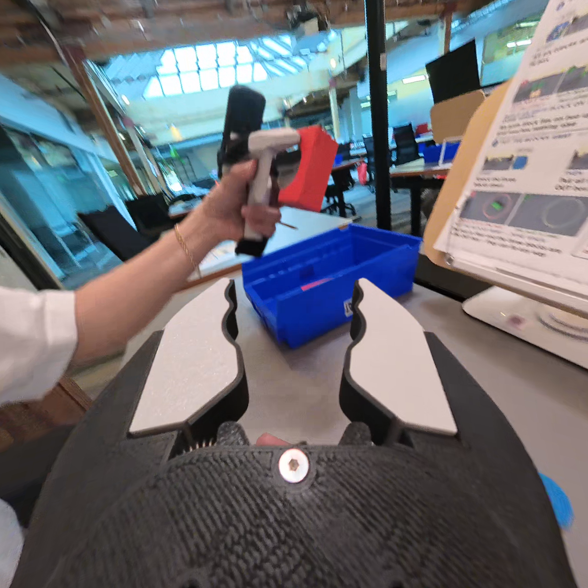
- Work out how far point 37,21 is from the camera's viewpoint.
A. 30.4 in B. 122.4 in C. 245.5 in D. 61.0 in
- B.
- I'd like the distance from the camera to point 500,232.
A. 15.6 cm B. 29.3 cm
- B.
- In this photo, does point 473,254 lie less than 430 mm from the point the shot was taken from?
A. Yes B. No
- A.
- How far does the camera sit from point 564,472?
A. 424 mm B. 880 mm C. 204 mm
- C.
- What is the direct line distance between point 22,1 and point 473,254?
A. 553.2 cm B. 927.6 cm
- A.
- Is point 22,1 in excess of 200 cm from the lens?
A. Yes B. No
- A.
